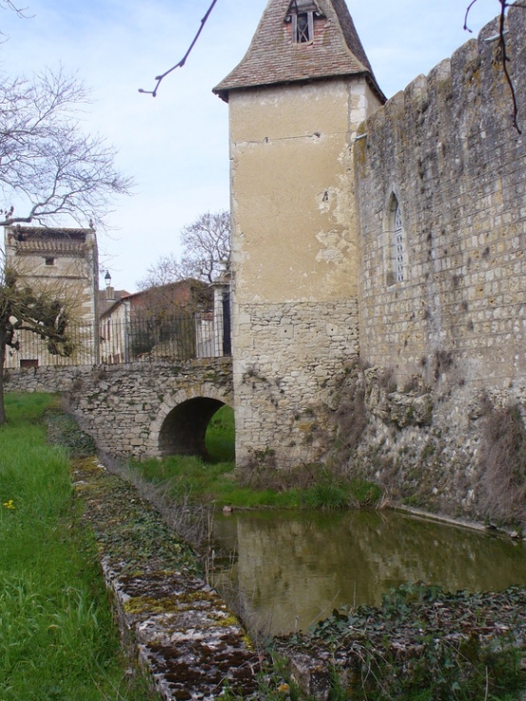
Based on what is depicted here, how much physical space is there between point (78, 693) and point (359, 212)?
1212cm

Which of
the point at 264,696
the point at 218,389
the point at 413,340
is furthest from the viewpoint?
the point at 218,389

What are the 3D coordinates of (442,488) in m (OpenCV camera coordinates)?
(2.50, 1.92, 10.68)

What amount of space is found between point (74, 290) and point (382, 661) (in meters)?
15.2

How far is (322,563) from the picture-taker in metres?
9.18

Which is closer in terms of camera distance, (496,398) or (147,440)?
(496,398)

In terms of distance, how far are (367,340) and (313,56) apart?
5732mm

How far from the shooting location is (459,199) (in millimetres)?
10968

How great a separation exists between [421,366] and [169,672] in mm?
9399

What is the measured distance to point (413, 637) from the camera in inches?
136

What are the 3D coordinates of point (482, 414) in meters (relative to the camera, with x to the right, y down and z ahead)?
(2.95, 0.86, 10.33)

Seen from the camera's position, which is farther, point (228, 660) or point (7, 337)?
point (7, 337)

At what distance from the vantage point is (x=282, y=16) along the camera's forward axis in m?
15.8

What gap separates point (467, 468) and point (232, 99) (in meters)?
8.91

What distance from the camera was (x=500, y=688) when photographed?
3.43 meters

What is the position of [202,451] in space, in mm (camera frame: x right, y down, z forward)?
(-1579, 2619, 20044)

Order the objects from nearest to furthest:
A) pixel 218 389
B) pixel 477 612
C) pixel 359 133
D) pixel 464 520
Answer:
pixel 477 612
pixel 464 520
pixel 359 133
pixel 218 389

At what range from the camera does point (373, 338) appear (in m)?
13.9

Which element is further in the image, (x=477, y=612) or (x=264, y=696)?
(x=477, y=612)

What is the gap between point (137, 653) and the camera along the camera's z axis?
11.9 feet

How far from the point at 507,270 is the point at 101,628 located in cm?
728

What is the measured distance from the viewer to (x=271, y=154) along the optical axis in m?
15.1

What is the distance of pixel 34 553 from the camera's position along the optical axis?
548 centimetres
